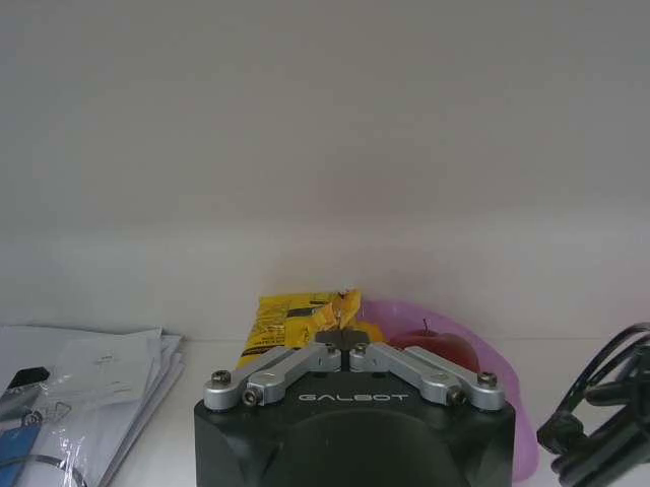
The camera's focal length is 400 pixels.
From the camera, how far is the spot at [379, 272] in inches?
~16.6in
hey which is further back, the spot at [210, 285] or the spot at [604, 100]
The spot at [210, 285]
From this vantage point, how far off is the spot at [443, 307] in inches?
~16.9in
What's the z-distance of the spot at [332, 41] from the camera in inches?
~12.7in
